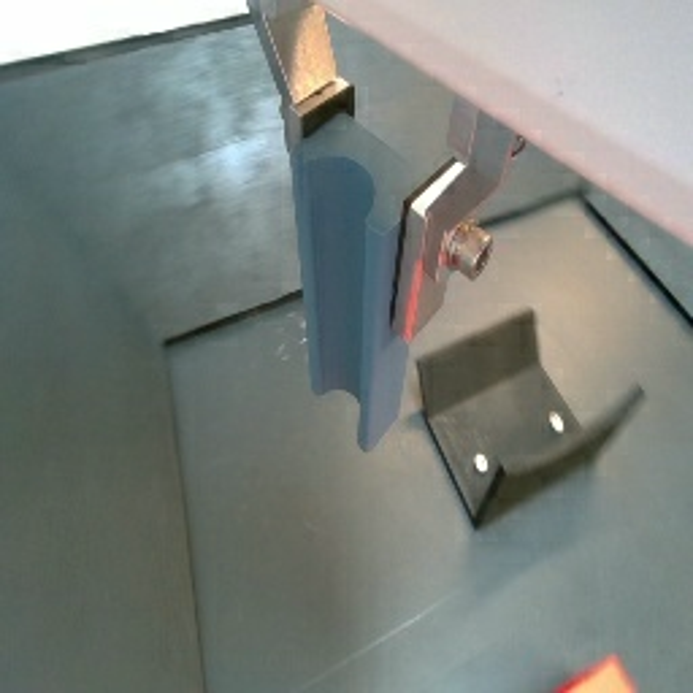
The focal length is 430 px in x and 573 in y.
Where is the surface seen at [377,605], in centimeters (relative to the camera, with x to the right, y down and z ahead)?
(2.8, 13.6, 29.9)

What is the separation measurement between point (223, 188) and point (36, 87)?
0.163 m

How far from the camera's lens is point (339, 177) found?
0.129 metres

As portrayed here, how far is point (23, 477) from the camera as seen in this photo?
247mm

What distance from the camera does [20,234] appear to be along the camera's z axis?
332mm

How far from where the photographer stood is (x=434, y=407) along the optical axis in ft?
1.190

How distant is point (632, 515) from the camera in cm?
32.9

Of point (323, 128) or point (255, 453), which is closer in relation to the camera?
point (323, 128)

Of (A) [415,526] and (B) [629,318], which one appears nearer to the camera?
(A) [415,526]

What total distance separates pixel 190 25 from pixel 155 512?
335mm

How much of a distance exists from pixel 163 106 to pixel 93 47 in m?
0.075

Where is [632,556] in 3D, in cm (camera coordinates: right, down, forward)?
(22.0, 11.6, 31.4)

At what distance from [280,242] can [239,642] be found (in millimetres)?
266

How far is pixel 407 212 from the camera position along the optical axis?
0.111 metres

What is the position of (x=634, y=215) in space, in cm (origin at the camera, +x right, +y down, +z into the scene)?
(33.2, -11.3, 47.0)

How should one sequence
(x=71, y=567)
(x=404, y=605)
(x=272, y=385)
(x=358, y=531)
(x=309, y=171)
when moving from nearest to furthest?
(x=309, y=171)
(x=71, y=567)
(x=404, y=605)
(x=358, y=531)
(x=272, y=385)

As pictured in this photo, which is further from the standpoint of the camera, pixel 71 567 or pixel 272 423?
pixel 272 423

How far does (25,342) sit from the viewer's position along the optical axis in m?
0.290

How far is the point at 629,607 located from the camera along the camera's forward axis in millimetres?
298

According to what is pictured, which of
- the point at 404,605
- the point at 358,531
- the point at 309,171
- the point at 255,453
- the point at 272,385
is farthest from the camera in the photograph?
the point at 272,385

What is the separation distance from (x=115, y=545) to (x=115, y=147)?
26.1cm

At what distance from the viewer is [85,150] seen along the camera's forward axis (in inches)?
14.61

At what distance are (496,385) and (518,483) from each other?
0.324ft
